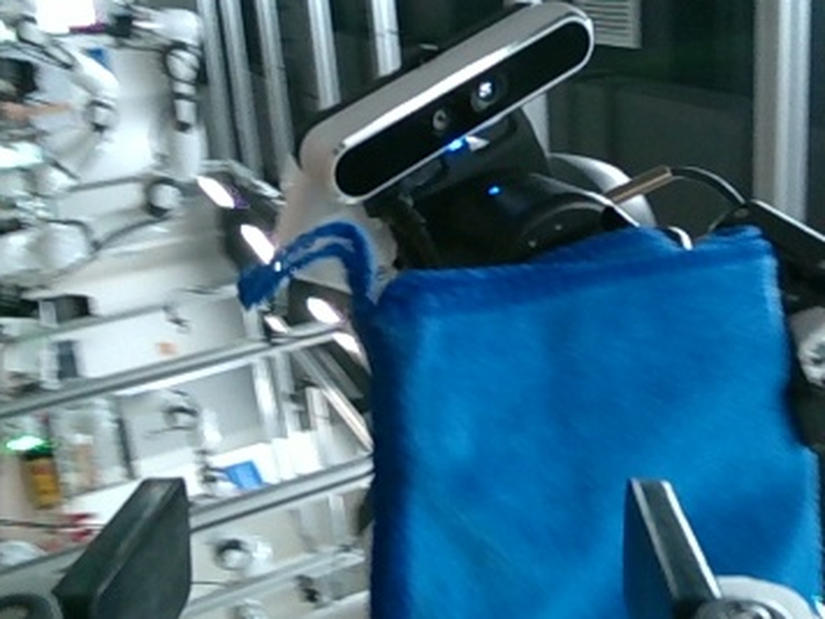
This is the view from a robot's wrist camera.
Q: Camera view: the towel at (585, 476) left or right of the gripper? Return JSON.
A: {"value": "right"}
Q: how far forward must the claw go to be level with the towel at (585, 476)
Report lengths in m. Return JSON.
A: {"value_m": 0.079}
